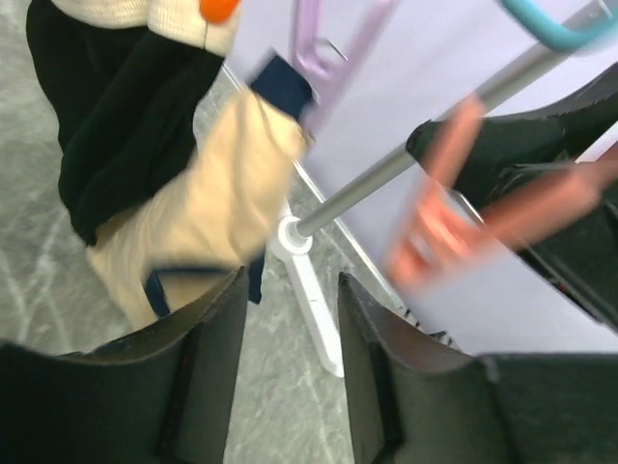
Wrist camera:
| point column 354, row 399 or point column 296, row 215 farther away | point column 296, row 215 |
| range to point column 41, row 133 (cm) | 36 |
| point column 442, row 14 camera distance (cm) | 47 |
| point column 581, row 328 distance to camera (cm) | 57 |
